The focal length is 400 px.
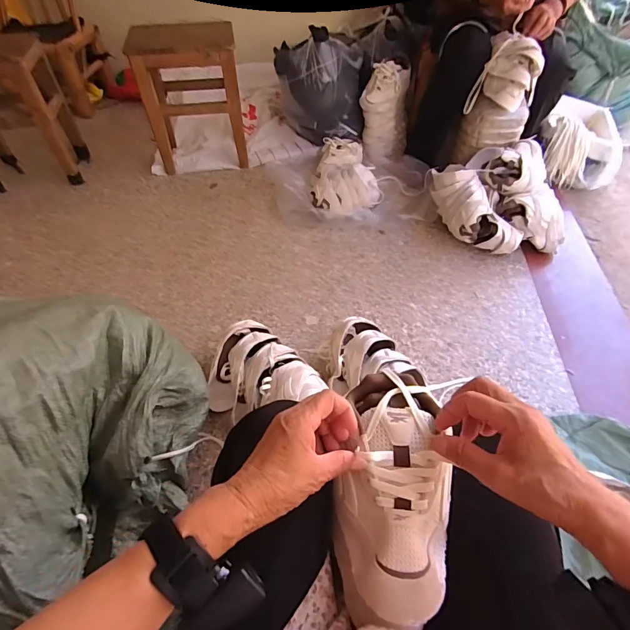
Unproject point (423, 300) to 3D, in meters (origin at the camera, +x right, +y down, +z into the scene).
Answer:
(0.302, -0.039, 1.111)

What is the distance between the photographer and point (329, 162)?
1.435m

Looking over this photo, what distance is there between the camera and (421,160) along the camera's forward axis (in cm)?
149.8

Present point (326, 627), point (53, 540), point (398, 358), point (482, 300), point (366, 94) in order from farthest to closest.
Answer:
point (366, 94) → point (482, 300) → point (398, 358) → point (53, 540) → point (326, 627)

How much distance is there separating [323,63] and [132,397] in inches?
49.39

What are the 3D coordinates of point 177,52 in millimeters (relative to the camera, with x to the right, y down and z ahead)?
(-419, -796, 1213)

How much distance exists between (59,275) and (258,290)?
1.879 feet

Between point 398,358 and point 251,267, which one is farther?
point 251,267

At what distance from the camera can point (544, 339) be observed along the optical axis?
103.6cm

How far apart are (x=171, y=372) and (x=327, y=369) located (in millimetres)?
358

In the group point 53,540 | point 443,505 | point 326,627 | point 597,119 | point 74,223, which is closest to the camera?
point 326,627

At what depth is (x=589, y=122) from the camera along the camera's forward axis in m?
1.640

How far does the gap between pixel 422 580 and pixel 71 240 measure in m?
1.302

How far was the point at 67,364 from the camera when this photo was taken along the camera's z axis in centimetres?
63.3

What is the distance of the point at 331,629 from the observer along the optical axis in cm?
34.2

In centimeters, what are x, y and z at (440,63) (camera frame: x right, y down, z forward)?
(42.3, -84.9, 134.8)

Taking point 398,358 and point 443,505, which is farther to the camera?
point 398,358

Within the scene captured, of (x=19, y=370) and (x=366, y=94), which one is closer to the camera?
(x=19, y=370)

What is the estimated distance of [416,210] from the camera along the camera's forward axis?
1375 mm

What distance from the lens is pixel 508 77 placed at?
3.704 feet

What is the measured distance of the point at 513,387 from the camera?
0.934 meters

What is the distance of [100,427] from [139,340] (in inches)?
6.63

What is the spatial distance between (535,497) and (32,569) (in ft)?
1.995
